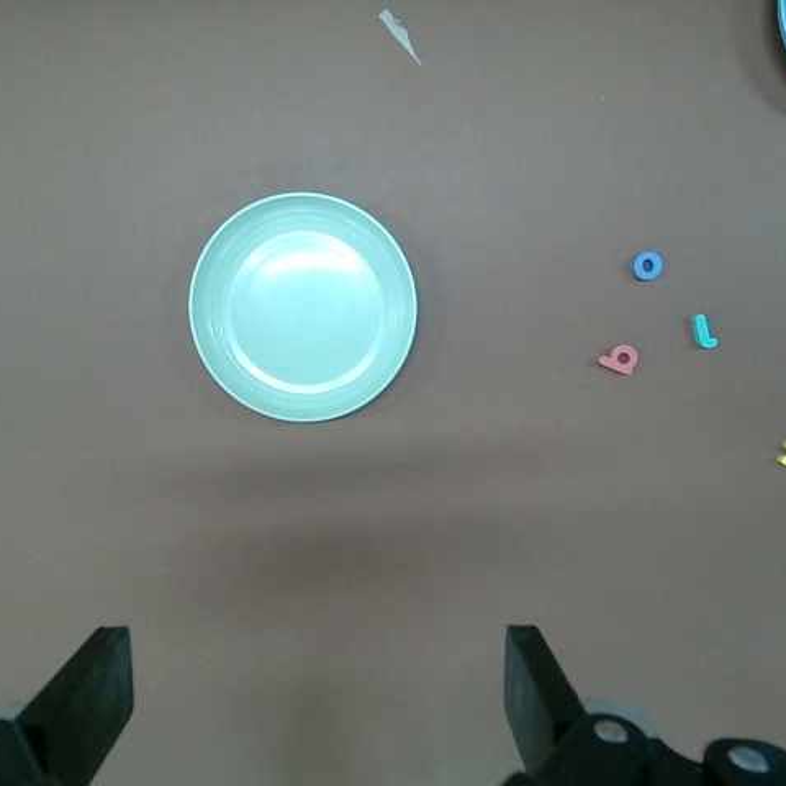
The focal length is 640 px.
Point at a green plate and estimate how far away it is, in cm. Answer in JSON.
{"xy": [302, 302], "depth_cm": 57.1}
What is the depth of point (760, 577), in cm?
61.1
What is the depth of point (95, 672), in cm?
12.9
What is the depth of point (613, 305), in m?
0.576
